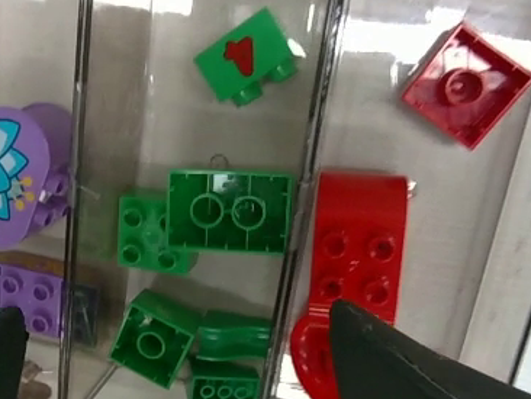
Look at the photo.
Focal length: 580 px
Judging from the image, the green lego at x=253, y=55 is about 3.1 cm long.
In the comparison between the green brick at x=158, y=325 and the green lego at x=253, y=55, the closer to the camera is the green lego.
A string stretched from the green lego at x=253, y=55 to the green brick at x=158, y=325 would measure 12.1 cm.
